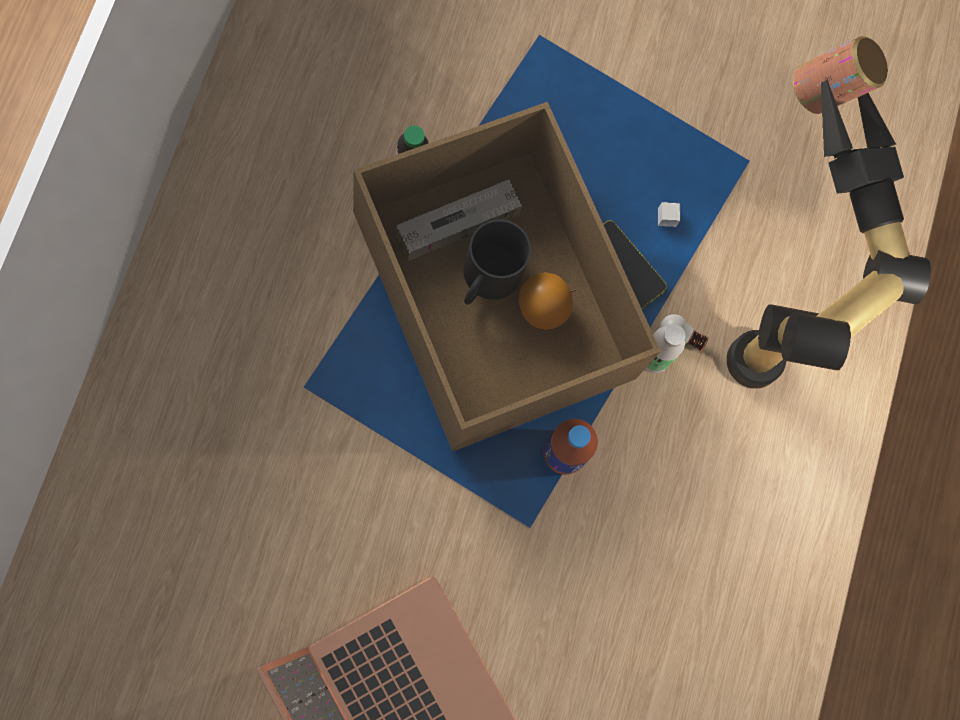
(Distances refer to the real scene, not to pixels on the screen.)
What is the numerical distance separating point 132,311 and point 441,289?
1.507 feet

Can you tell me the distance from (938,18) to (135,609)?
1585 mm

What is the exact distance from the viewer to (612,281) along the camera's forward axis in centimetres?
194.3

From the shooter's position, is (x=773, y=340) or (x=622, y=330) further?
(x=622, y=330)

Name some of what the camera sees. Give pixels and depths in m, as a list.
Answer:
- bottle (667, 347): 1.938 m
- cube (669, 214): 2.079 m

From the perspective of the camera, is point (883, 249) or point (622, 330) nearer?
point (883, 249)

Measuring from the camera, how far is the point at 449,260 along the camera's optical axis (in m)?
2.055

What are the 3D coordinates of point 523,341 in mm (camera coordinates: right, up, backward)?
(66, 28, -2035)

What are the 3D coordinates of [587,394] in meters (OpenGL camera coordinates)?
(0.158, -0.051, -1.986)

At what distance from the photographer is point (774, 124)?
7.108ft

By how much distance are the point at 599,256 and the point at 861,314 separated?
38.7cm

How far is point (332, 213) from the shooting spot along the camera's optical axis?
2.061m

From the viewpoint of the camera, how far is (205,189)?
80.78 inches

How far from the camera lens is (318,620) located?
1.913m

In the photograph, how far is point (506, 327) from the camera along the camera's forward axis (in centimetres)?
203.8

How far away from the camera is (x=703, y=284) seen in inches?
82.25

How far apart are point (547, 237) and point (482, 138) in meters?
0.203

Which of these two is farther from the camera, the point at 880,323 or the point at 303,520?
the point at 880,323
